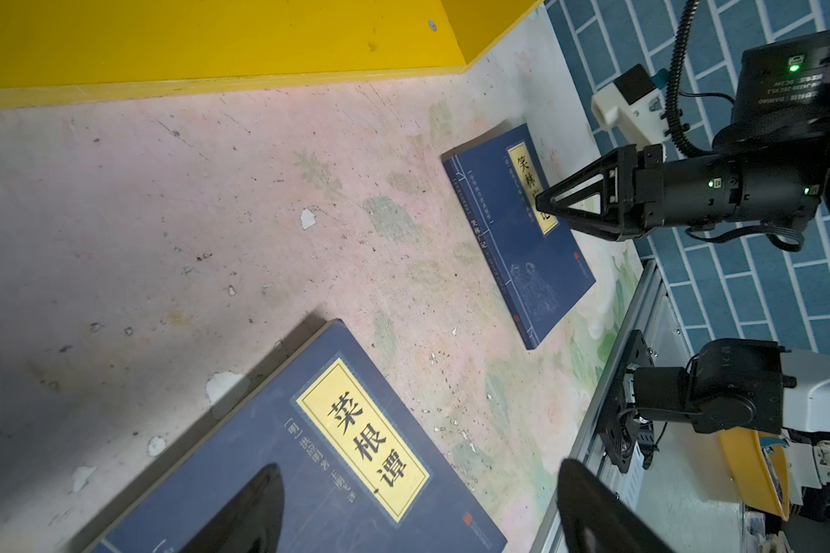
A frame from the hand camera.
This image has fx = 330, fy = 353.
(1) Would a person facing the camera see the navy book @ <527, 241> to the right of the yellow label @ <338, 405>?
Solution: No
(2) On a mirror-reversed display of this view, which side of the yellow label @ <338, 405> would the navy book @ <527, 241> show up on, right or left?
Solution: Left
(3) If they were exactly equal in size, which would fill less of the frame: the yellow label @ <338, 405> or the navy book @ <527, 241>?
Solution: The navy book
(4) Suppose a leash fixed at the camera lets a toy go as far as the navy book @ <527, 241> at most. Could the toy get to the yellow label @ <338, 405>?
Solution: Yes
